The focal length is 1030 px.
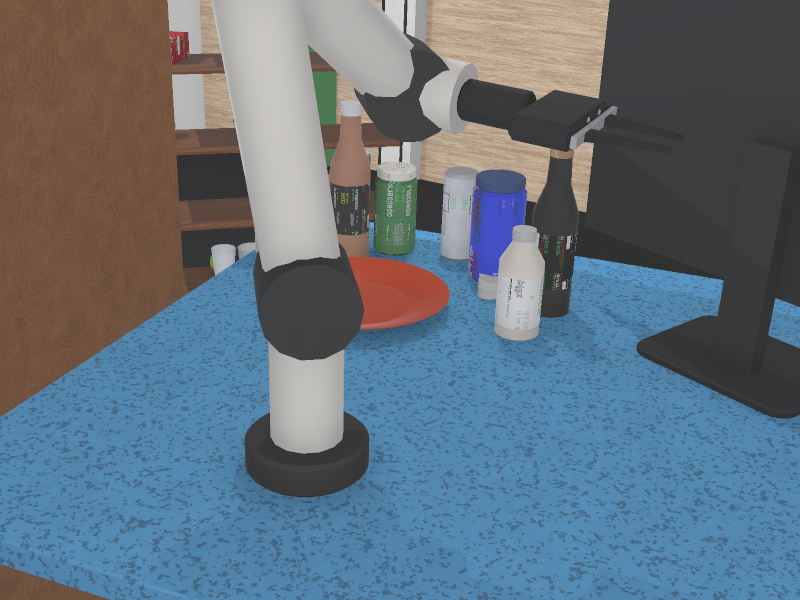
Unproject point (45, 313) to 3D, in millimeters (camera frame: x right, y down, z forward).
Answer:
(-534, 20, 1547)

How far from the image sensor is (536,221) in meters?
1.33

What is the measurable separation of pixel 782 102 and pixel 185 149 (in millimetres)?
1904

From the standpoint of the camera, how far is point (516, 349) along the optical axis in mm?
1279

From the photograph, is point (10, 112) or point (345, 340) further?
point (10, 112)

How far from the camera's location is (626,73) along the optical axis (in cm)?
128.9

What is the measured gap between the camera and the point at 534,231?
1.26 metres

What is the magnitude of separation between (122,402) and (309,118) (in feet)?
1.44

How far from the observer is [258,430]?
3.335 feet

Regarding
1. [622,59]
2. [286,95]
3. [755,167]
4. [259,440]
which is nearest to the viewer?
[286,95]

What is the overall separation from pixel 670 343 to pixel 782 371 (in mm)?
136

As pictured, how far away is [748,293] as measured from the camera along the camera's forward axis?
1192 mm

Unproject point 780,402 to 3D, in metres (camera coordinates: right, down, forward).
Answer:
(0.428, 0.115, 1.155)

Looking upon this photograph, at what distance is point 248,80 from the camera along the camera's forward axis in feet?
2.74

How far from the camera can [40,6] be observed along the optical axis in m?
1.42

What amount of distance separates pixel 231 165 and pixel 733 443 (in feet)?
13.20

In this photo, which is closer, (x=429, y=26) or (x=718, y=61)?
(x=718, y=61)

